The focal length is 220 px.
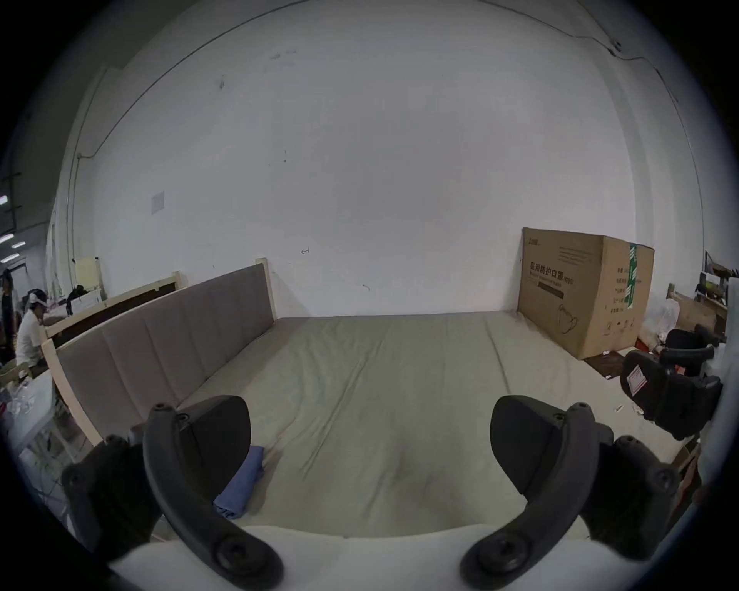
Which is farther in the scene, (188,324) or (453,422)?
(188,324)

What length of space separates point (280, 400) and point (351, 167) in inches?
43.28

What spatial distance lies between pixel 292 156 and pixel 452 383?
51.99 inches

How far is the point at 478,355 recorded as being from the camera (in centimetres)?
75.2

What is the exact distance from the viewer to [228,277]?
853mm

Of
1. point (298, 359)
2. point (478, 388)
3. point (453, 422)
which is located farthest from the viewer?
point (298, 359)

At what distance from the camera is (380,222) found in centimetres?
109.5

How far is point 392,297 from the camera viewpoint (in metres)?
1.209

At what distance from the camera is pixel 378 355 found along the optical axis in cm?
82.1

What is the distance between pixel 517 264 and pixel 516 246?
0.109 meters

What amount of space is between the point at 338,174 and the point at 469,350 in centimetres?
105.0

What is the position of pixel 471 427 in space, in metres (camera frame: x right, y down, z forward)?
(0.253, 0.326, 0.444)

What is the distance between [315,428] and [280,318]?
90.4cm

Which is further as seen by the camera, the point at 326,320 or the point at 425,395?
the point at 326,320

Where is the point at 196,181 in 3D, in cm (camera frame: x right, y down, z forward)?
(-121.4, -80.4, 107.3)

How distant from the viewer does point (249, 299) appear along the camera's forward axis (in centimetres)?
100.3

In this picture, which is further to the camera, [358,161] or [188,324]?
[358,161]

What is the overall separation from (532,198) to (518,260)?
1.271ft

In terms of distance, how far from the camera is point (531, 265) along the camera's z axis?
98.5cm

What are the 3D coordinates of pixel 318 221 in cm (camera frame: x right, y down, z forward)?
(-27.4, -40.8, 111.7)

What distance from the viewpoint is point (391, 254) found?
1141 millimetres

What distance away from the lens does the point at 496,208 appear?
1009 millimetres

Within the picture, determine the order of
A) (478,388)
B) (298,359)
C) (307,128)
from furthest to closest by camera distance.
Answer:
(307,128) > (298,359) > (478,388)
